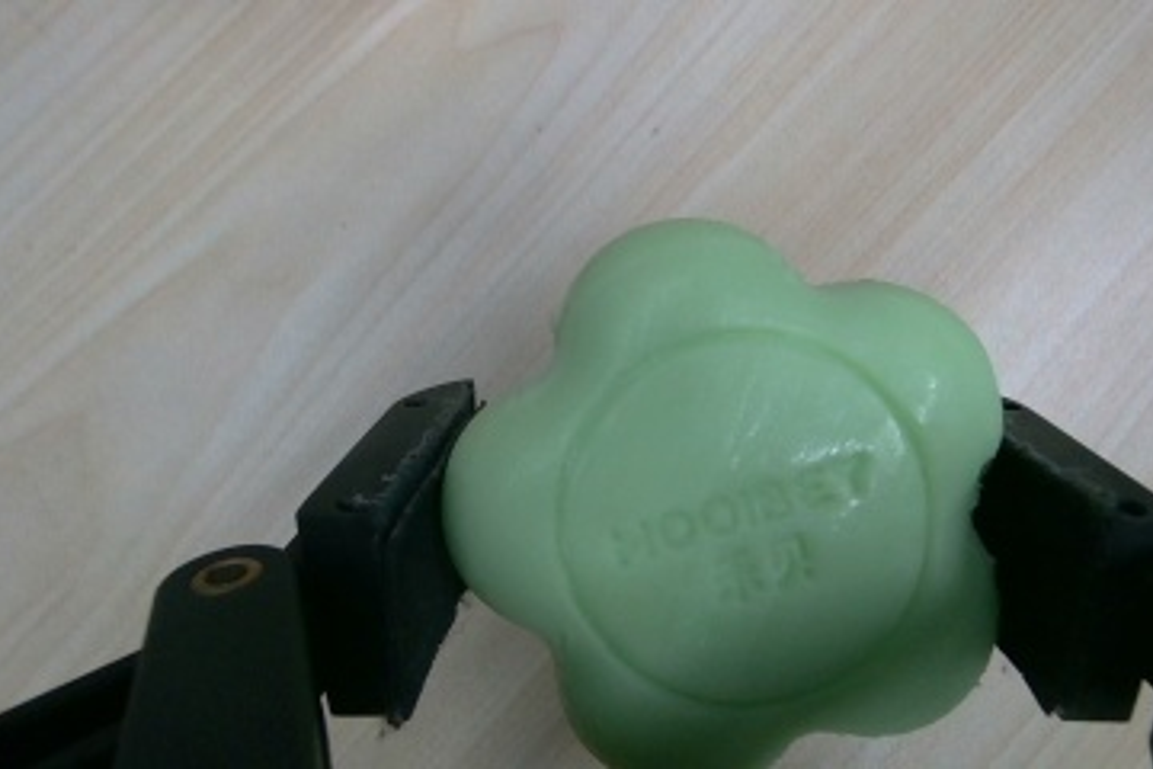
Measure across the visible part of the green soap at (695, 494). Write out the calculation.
Physical span ≈ 5.9 cm
Opposite edges: (446, 487), (971, 503)
Apparent span = √((971 − 446)² + (503 − 487)²) = 525 px
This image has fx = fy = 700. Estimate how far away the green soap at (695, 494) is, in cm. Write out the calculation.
Distance from the camera = focal length × physical span ÷ apparent span = 700 × 5.9 ÷ 525 = 7.9 cm
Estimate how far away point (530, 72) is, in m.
0.153
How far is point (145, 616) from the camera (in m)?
0.144
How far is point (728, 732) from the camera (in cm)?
7.6
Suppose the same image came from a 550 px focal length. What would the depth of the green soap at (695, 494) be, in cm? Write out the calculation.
Distance from the camera = focal length × physical span ÷ apparent span = 550 × 5.9 ÷ 525 = 6.2 cm
